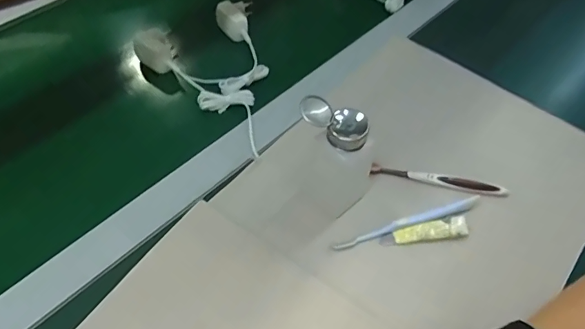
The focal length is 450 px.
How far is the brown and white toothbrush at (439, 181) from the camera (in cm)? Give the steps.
Edges: (371, 167), (508, 192)
Physical size parallel to the image plane ≈ 16.9 cm
Apparent size = √((508 - 371)² + (192 - 167)²) = 139 px
Depth = focal length × physical size / apparent size = 450 × 16.9 / 139 = 54.7 cm
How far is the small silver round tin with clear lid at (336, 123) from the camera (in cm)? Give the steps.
Edges: (299, 109), (368, 133)
Physical size parallel to the image plane ≈ 7.1 cm
Apparent size = √((368 - 299)² + (133 - 109)²) = 73 px
Depth = focal length × physical size / apparent size = 450 × 7.1 / 73 = 43.8 cm
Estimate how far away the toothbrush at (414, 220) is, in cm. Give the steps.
Edges: (331, 247), (478, 201)
Physical size parallel to the image plane ≈ 17.5 cm
Apparent size = √((478 - 331)² + (247 - 201)²) = 154 px
Depth = focal length × physical size / apparent size = 450 × 17.5 / 154 = 51.1 cm
